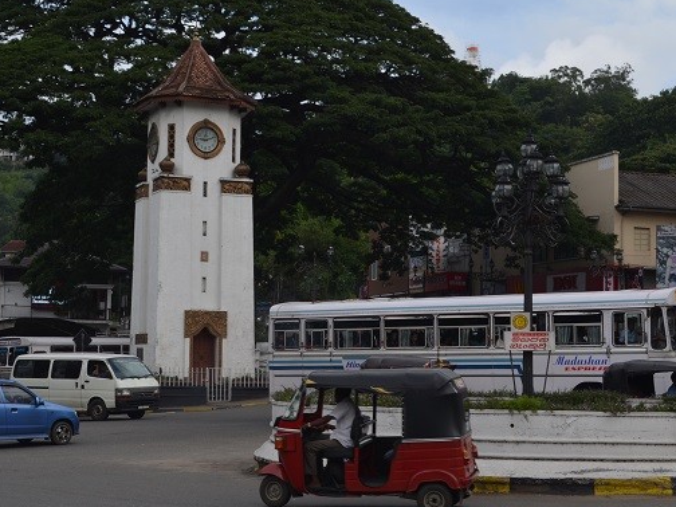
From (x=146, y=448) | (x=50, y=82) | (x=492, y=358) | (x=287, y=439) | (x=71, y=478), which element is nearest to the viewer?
(x=287, y=439)

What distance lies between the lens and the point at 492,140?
148ft

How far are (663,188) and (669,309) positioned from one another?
30892mm

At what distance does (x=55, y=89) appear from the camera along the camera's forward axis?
143 ft

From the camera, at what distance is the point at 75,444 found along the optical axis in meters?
25.0

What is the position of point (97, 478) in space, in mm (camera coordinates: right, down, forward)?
(-3707, 3460, 18671)

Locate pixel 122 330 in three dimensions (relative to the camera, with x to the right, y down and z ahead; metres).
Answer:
(-11.67, 4.18, 65.69)

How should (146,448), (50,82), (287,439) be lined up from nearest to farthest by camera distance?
(287,439)
(146,448)
(50,82)

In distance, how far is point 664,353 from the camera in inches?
1079

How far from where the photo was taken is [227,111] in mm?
43122

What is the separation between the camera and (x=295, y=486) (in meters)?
14.7

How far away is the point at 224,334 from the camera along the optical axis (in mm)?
43045

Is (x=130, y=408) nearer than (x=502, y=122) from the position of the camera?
Yes

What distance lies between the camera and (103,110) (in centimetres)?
4350

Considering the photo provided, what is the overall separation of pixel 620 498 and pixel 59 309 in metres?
61.0

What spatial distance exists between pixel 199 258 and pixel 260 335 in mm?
31143

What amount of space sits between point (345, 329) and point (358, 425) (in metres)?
18.4

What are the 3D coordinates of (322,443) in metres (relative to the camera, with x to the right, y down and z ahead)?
(-0.19, 2.27, 14.57)

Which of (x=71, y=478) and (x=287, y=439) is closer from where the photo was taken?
(x=287, y=439)

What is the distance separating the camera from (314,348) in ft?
111

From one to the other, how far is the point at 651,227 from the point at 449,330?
26.9 m

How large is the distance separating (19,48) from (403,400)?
113 ft
